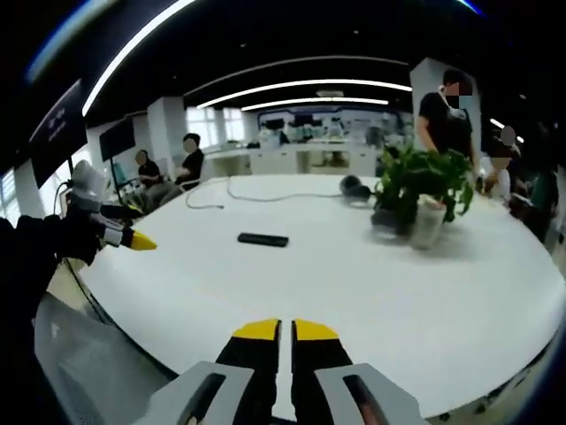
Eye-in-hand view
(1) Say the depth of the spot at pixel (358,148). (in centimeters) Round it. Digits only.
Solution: 233
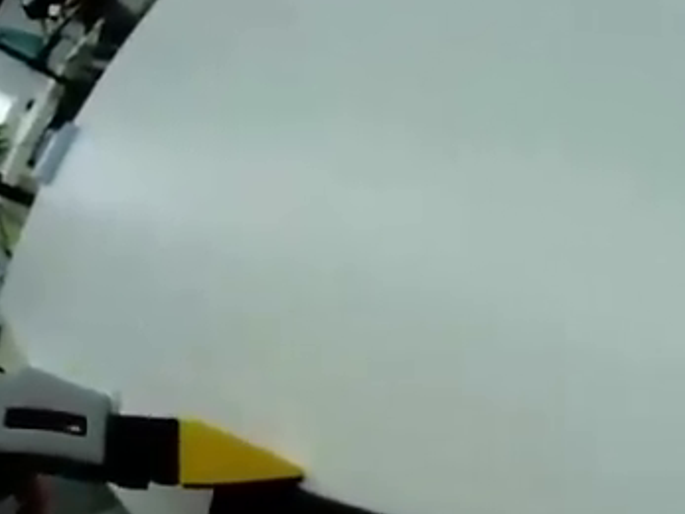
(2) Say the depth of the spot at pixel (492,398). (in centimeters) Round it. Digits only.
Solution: 12
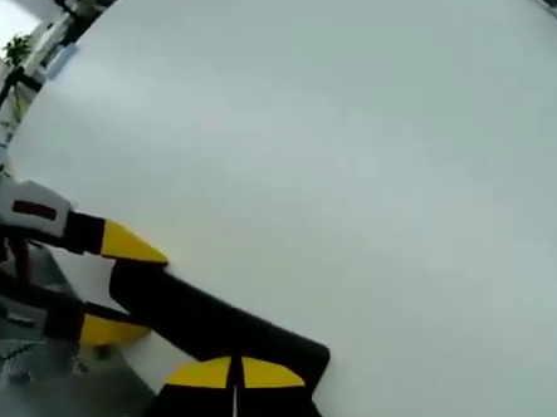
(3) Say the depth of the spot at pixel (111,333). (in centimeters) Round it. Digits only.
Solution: 12
